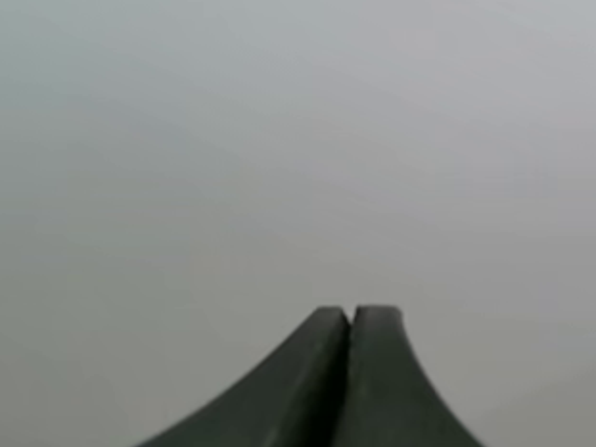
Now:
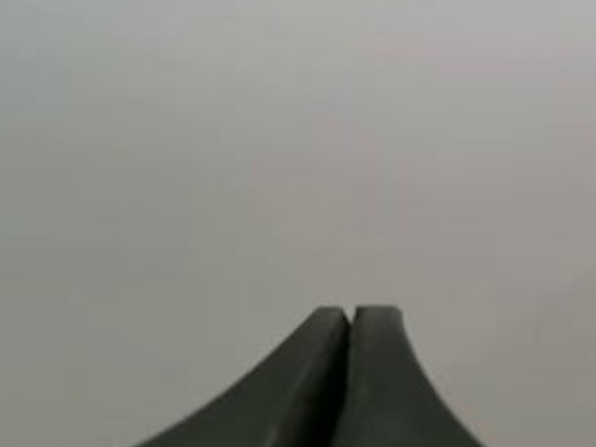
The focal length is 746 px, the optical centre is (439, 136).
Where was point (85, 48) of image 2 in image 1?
[111, 69]
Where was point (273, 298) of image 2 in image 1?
[264, 345]
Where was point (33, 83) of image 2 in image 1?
[54, 97]
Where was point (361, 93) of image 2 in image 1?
[383, 149]
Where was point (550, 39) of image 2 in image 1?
[582, 119]
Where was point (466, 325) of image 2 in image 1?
[458, 398]
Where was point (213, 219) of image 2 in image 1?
[215, 258]
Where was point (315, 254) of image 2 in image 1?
[314, 306]
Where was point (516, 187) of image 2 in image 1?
[528, 264]
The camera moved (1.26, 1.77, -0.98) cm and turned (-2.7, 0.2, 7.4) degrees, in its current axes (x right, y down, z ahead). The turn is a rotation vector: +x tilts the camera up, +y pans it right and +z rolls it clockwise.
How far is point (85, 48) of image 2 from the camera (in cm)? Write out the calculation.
Match in image 1: (111, 69)
Lens distortion: small
Corrected for the turn = (111, 69) rotated by (2.7, -0.2, -7.4) degrees = (98, 77)
Parallax in y = 77 - 48 = 29 px
Pixels from centre = 77 - 136 = -59 px
Depth = (focal length × move down - pixels from centre × move ahead) / parallax = (746 × 1.77 - (-59) × (-0.98)) / 29 = (1320.42 - 57.82) / 29 = 1262.6 / 29 = 43.5 cm
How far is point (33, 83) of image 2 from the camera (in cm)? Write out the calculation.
Match in image 1: (54, 97)
Lens distortion: small
Corrected for the turn = (54, 97) rotated by (2.7, -0.2, -7.4) degrees = (46, 112)
Parallax in y = 112 - 83 = 29 px
Pixels from centre = 112 - 136 = -24 px
Depth = (focal length × move down - pixels from centre × move ahead) / parallax = (746 × 1.77 - (-24) × (-0.98)) / 29 = (1320.42 - 23.52) / 29 = 1296.9 / 29 = 44.7 cm
